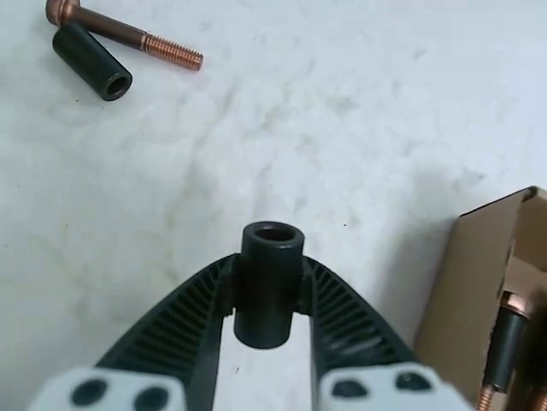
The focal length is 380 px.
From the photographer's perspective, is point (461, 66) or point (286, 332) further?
point (461, 66)

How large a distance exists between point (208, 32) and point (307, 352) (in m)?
0.173

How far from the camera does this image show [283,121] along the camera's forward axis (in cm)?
20.5

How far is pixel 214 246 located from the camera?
0.178 metres

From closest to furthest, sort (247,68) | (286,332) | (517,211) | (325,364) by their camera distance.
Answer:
1. (325,364)
2. (286,332)
3. (517,211)
4. (247,68)

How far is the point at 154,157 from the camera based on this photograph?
18.4 cm

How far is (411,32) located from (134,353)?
0.241 m

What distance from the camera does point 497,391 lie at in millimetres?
169

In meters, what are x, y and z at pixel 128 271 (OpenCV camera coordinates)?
(-0.066, 0.028, 0.167)

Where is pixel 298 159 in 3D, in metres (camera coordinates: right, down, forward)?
(0.009, -0.024, 0.200)

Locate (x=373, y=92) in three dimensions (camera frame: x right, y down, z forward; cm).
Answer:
(5.3, -6.6, 22.3)

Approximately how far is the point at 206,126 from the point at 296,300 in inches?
4.33

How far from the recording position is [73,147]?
17.8cm

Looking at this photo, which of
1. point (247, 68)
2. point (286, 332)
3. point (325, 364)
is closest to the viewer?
point (325, 364)

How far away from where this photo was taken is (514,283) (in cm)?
20.2

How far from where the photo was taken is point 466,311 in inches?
6.30

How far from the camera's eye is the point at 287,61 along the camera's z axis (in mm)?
217

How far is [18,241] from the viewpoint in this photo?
16.1cm

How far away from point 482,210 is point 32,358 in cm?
20.6

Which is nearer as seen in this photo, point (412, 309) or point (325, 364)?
point (325, 364)

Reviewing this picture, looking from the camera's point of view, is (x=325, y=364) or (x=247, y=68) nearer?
(x=325, y=364)

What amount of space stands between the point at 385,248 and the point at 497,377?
7.2 cm

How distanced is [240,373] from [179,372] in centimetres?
9.4
